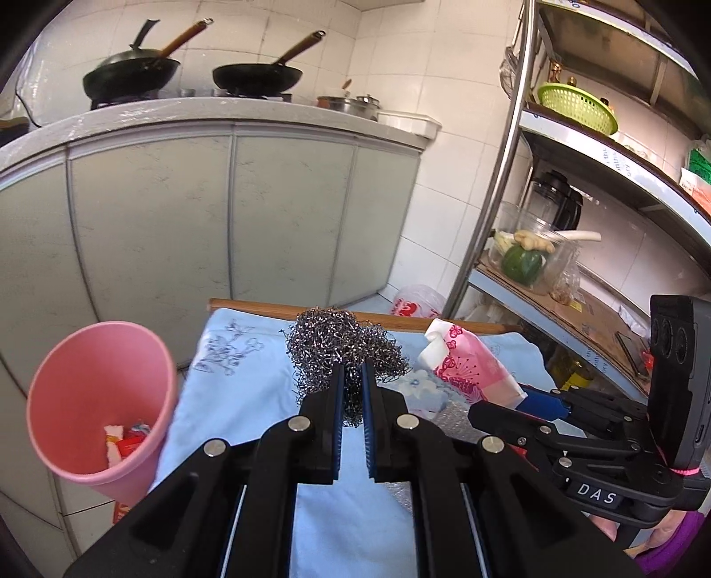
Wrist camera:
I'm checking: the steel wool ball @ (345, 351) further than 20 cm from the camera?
no

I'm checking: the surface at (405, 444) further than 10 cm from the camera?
no

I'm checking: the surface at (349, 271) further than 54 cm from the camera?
yes

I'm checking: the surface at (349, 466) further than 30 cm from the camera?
no

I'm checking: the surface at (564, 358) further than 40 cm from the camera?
yes

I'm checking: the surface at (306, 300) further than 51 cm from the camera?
yes

